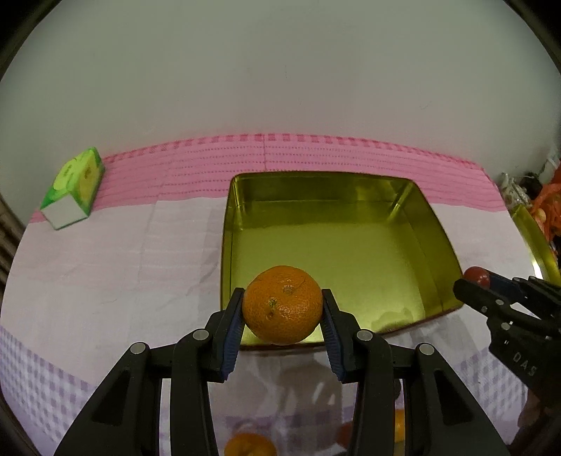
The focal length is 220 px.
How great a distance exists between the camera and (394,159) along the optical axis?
1.140ft

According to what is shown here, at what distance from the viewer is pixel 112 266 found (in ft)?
0.667

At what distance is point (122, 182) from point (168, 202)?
126mm

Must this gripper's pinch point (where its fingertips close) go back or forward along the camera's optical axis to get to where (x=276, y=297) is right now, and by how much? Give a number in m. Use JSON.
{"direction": "back", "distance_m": 0.036}

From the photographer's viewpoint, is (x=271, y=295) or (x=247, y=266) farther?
(x=247, y=266)

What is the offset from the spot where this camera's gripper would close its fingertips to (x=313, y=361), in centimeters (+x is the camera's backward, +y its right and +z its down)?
(-3.6, 2.9, 7.5)

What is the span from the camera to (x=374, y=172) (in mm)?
322

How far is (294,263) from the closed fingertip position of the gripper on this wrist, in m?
0.093

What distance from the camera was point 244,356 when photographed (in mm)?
167

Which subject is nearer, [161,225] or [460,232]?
[161,225]

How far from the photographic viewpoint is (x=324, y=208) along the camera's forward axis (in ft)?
0.883

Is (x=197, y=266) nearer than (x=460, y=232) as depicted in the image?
Yes

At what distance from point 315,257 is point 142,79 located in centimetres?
39.5

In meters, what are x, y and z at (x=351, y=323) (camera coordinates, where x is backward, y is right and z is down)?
(-0.084, 0.030, 0.037)

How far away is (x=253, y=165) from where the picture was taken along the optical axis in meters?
0.312

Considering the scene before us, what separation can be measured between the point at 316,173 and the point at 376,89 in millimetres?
233

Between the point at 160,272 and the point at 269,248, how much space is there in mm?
123

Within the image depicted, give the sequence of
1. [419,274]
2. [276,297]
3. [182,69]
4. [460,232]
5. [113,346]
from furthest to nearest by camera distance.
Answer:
[460,232] → [182,69] → [419,274] → [113,346] → [276,297]

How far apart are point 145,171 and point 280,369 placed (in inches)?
13.78

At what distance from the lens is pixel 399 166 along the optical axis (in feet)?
1.107

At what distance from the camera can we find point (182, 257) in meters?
0.219

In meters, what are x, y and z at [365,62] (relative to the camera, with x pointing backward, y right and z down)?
(-0.248, 0.140, -0.289)

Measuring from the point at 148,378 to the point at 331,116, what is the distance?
412 millimetres

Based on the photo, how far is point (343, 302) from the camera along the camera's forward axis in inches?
7.84

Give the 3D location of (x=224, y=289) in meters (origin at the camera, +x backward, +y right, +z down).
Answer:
(-0.159, -0.043, 0.040)

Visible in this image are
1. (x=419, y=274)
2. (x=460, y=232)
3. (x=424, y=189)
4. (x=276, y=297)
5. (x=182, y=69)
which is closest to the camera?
(x=276, y=297)

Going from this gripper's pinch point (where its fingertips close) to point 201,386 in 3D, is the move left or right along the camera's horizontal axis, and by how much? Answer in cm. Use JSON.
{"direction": "left", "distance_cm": 2.4}
